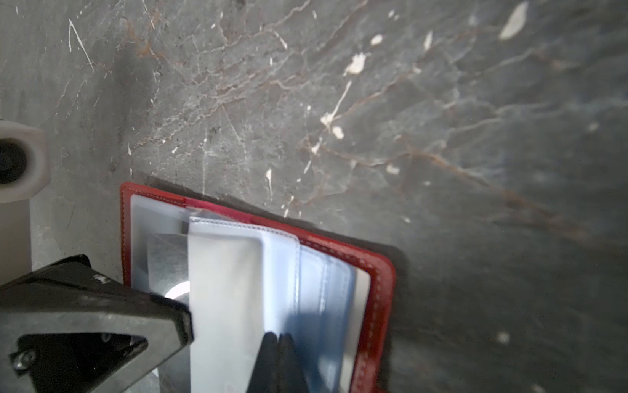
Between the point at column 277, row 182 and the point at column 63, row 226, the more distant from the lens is the point at column 63, row 226.
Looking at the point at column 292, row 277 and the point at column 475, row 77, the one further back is the point at column 292, row 277.
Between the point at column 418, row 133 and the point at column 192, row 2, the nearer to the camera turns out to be the point at column 418, row 133.
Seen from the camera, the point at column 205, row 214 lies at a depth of 0.12 m.
